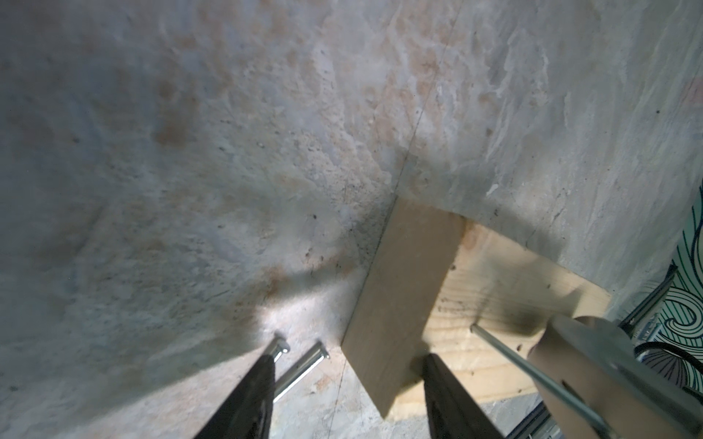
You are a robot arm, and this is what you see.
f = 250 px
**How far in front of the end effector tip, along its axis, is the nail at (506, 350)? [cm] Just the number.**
0.5

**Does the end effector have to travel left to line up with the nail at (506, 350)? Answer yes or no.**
No

